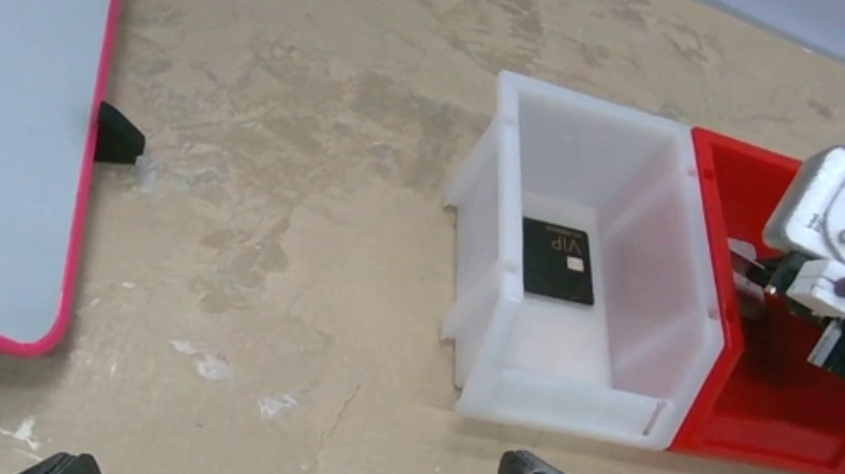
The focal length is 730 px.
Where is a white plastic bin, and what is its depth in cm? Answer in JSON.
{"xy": [618, 361], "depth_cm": 41.6}
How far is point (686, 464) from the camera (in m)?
0.419
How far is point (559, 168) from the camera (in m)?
0.442
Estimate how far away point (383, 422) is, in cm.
37.7
